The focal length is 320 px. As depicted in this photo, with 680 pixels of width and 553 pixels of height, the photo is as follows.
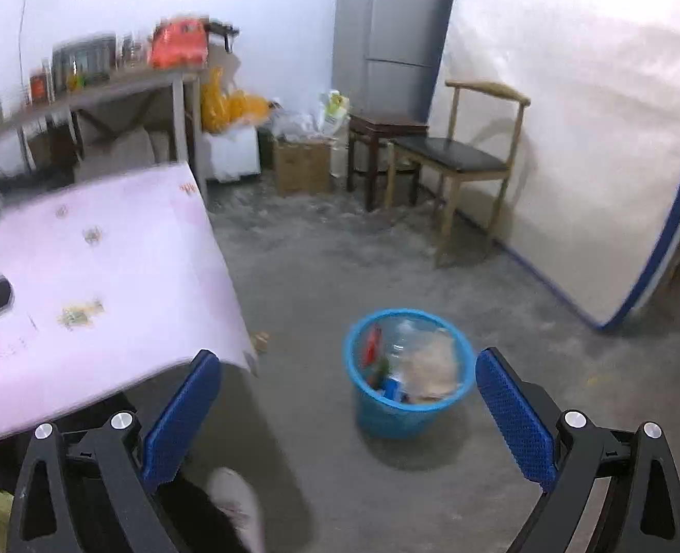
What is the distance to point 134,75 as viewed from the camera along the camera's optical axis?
2.216 ft

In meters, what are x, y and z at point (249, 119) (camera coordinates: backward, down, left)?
(-1.686, -0.925, 0.542)

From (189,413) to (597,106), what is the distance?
4.580 ft

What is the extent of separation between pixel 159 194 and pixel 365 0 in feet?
5.87

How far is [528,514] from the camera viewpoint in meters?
0.47

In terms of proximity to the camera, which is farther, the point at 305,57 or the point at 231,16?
the point at 305,57

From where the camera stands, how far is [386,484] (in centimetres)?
55.3

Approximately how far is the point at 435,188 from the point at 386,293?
91.7 cm

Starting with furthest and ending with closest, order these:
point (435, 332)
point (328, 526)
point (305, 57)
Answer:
point (305, 57), point (435, 332), point (328, 526)

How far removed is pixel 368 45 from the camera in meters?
1.45

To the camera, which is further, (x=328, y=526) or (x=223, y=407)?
(x=223, y=407)

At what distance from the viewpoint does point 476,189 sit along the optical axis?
57.41 inches

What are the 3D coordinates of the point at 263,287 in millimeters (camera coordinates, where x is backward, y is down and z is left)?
(-1024, 35, 251)

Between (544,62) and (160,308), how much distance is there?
1537 millimetres

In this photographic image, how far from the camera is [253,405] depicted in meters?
0.68

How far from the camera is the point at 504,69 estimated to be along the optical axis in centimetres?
111.8

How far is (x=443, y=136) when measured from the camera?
1.60 m

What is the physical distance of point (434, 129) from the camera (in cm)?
168.2

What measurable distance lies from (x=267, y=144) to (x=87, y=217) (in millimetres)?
1494

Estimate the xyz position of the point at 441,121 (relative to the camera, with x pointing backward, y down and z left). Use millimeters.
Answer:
(-1609, -884, -577)

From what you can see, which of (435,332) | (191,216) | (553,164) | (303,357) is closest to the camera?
(191,216)

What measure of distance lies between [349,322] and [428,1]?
1.87 metres

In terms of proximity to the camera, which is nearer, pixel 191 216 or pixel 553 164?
pixel 191 216
